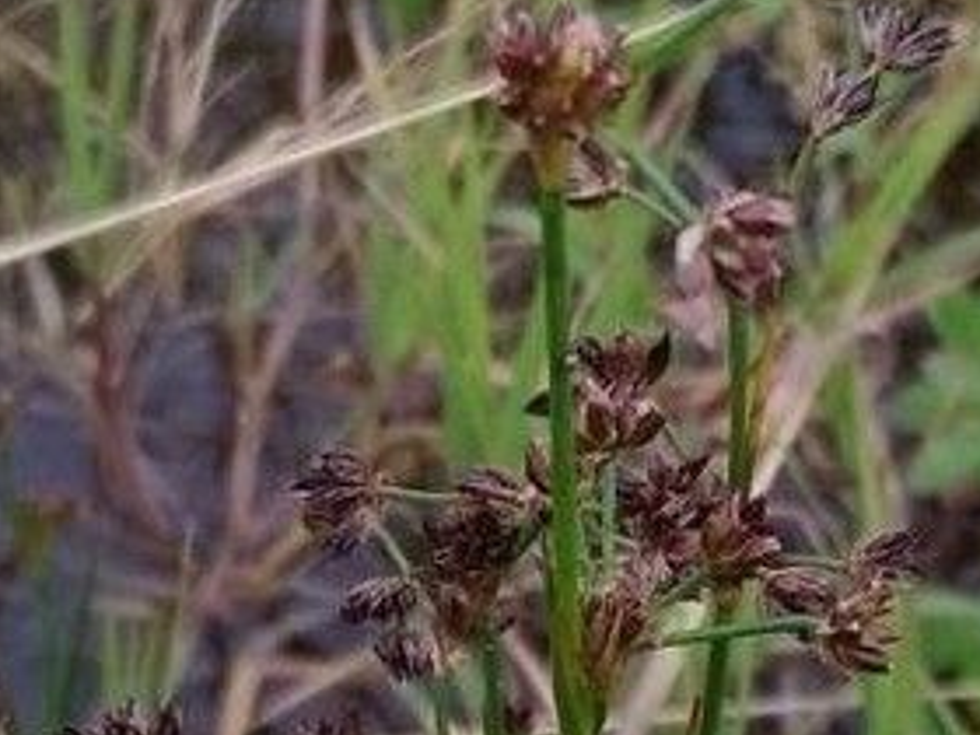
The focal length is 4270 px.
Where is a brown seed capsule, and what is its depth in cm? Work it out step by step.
Position in the image: (558, 78)
Endpoints: (551, 12), (561, 183)
Span in pixels = sqrt((561 - 551)^2 + (183 - 12)^2) = 171 px
Physical span ≈ 1.1 cm
Distance = focal length * physical span / span in pixels = 4270 * 1.1 / 171 = 27.5 cm
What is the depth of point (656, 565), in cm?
31.0
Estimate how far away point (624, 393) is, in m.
0.31
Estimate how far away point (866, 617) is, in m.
0.31
